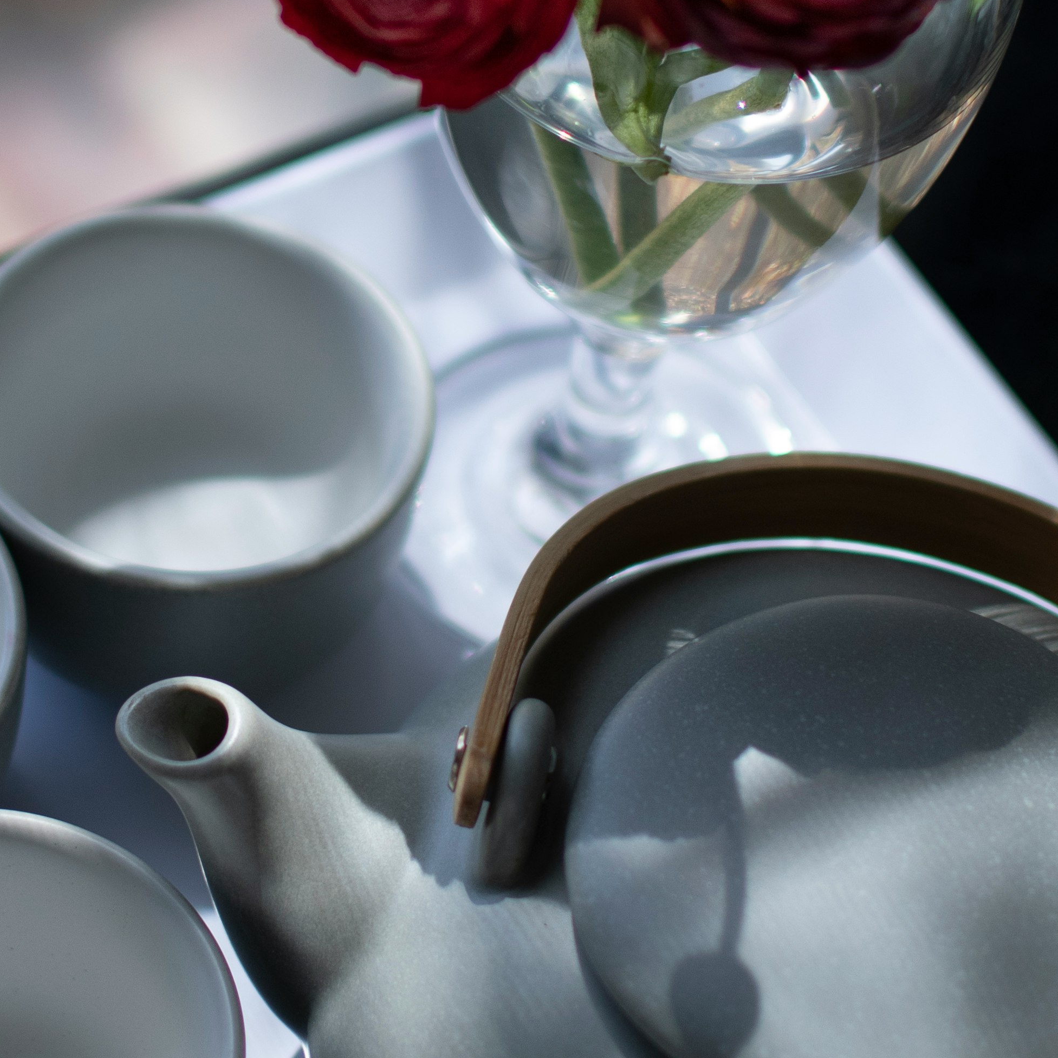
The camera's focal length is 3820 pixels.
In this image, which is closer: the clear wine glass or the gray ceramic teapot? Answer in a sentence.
The gray ceramic teapot sits closer.
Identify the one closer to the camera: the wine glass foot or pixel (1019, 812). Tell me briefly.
Looks like pixel (1019, 812).
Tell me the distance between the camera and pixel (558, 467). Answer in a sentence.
It's roughly 25.3 inches from the lens.
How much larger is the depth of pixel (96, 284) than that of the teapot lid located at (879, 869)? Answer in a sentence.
It's 5.5 inches deeper.
